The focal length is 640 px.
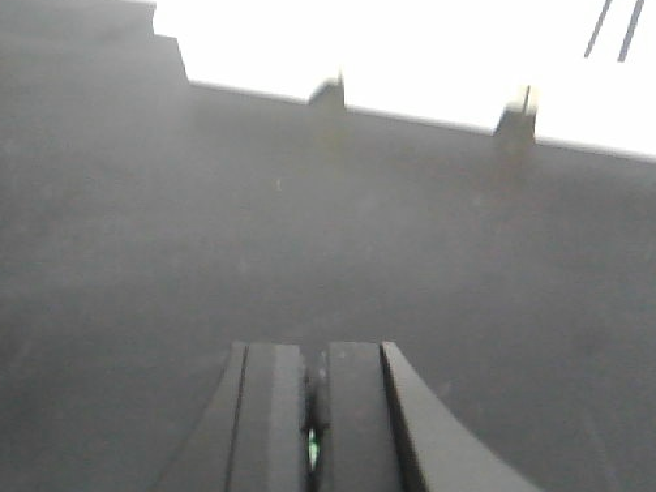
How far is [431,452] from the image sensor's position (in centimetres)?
8.2

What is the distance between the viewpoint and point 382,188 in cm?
44.7

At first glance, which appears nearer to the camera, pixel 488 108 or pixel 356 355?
pixel 356 355

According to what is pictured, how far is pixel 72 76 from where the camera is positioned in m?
0.62

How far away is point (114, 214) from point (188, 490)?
0.38 m

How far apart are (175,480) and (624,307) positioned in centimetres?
32.1

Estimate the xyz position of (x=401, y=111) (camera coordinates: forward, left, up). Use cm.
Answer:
(52.4, -6.0, 11.0)

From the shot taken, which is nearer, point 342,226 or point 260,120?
point 342,226

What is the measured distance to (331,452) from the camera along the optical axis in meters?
0.09

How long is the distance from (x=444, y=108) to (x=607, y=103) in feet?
0.39

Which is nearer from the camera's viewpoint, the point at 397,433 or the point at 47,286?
the point at 397,433

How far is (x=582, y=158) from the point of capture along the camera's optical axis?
1.560ft

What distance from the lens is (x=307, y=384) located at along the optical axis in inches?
4.13

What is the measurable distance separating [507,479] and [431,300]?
0.913 feet

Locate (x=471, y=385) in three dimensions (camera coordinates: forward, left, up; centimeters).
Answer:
(30.7, -6.7, -6.5)

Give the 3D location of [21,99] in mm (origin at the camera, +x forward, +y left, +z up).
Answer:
(578, 278, 133)

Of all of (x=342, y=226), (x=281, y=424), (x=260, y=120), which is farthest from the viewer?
(x=260, y=120)

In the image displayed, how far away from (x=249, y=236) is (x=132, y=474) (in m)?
0.17

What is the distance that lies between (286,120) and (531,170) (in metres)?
0.20

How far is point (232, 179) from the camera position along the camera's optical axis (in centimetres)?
46.2

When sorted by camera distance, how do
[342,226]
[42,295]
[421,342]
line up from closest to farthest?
[421,342] < [42,295] < [342,226]

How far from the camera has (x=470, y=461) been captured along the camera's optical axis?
0.08 meters

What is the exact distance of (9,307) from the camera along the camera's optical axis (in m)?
0.35
